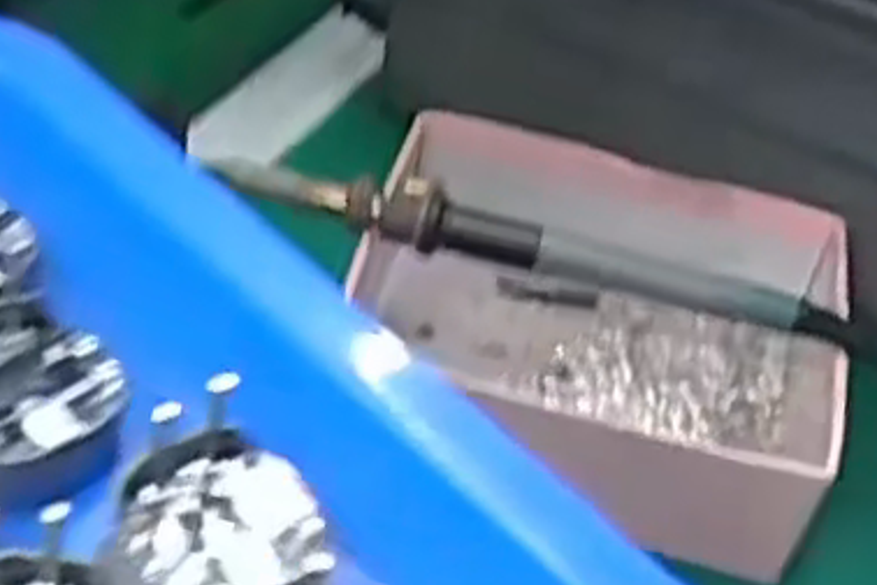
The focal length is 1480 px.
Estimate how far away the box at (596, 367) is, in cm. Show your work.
Edge pixels: (347, 268), (847, 415)
Actual size parallel to the image plane ≈ 18.4 cm
Size in the image = sqrt((847 - 347)^2 + (415 - 268)^2) = 521 px
Distance = focal length * actual size / size in the image = 1480 * 18.4 / 521 = 52.3 cm
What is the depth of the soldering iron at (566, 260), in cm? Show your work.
Edge pixels: (232, 159), (844, 344)
Actual size parallel to the image plane ≈ 21.8 cm
Size in the image = sqrt((844 - 232)^2 + (344 - 159)^2) = 639 px
Distance = focal length * actual size / size in the image = 1480 * 21.8 / 639 = 50.5 cm
